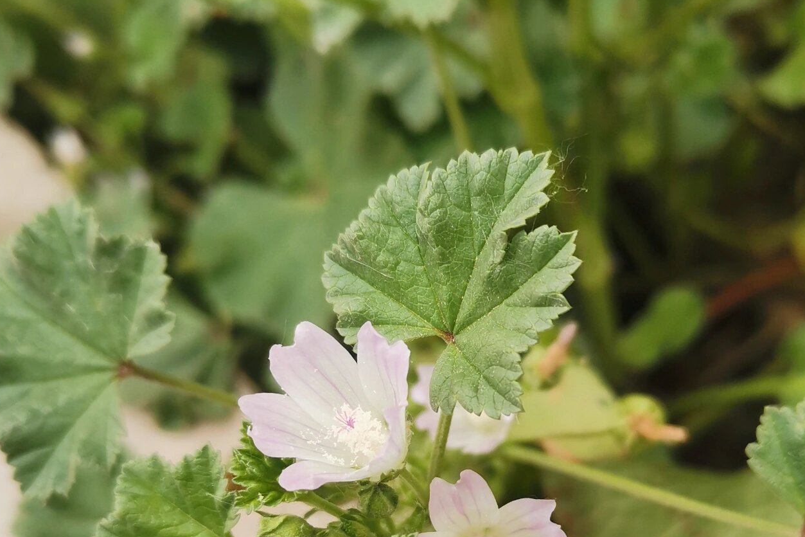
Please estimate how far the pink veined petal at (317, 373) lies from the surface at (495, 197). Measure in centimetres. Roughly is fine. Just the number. 3
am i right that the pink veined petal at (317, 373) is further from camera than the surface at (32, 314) no
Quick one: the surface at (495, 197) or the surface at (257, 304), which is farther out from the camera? surface at (257, 304)
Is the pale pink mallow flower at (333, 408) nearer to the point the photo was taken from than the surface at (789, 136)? yes
